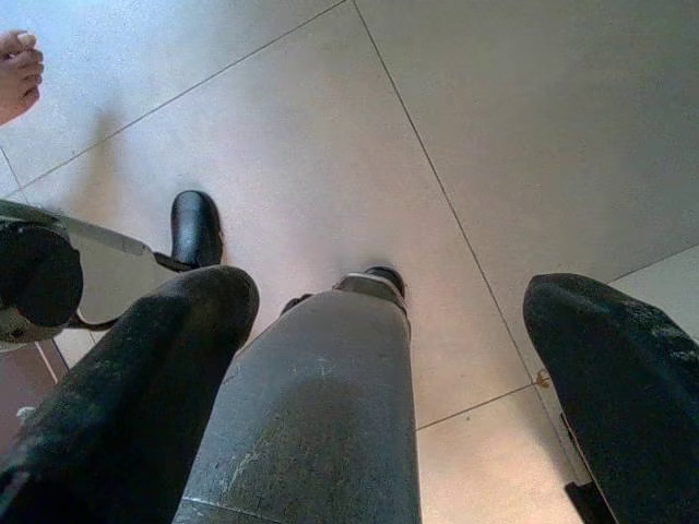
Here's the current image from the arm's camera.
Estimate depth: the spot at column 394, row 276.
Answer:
61.6cm
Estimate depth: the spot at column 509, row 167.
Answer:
58.3cm
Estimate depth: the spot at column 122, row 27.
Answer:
62.2cm
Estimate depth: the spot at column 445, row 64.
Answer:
57.0cm
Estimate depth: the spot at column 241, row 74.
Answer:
61.0cm
